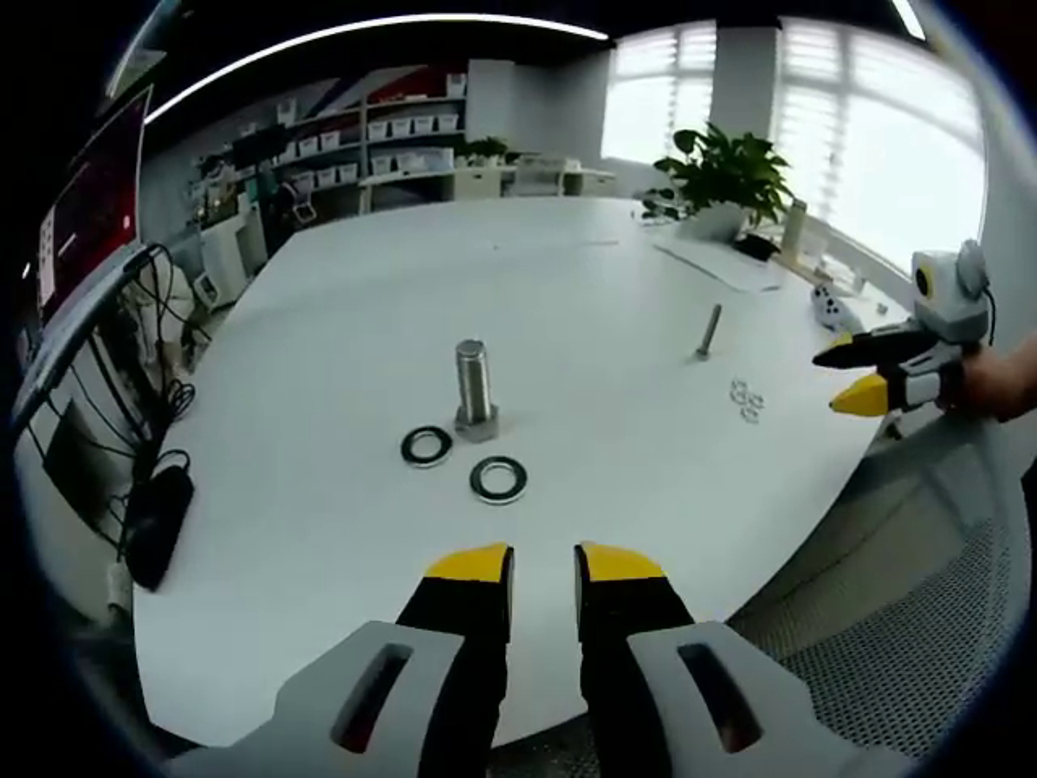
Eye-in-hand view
A time-of-flight sensor at the camera times light round trips. Which gives the longer round trip: the washer near (x=495, y=462) or the potted plant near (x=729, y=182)? the potted plant
Which is safer from a crop that removes the top part of the photo, the potted plant or the washer near (x=495, y=462)? the washer
If someone wrongly assumed the potted plant and the washer near (x=495, y=462) were equally far from the camera, would they overestimate or underestimate how big the washer near (x=495, y=462) is compared with the potted plant? overestimate
After mirroring the image left-to-right, is the potted plant on the right or left side? left
If the camera were centred on the washer near (x=495, y=462) and should pan to centre the potted plant, which pan direction would be an error, right or left? left
